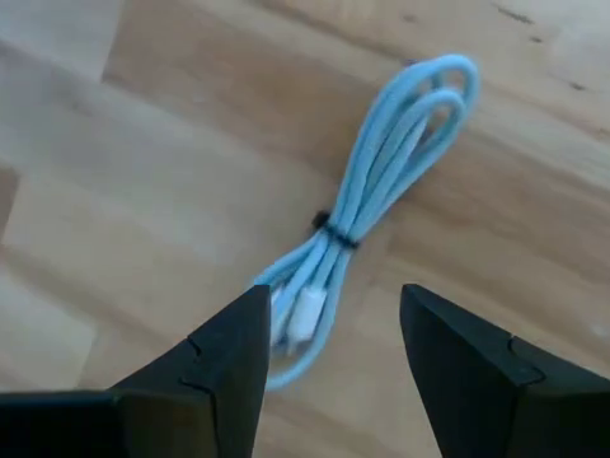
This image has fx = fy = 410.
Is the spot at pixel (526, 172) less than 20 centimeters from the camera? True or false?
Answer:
true
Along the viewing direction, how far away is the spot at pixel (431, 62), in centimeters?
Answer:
11.7 centimeters
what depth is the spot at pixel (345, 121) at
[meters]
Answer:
0.139 meters
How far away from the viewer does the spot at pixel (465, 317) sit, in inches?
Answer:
3.3 inches
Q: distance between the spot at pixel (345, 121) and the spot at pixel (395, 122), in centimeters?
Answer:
2.2 centimeters
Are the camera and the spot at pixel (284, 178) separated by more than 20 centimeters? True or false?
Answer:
false
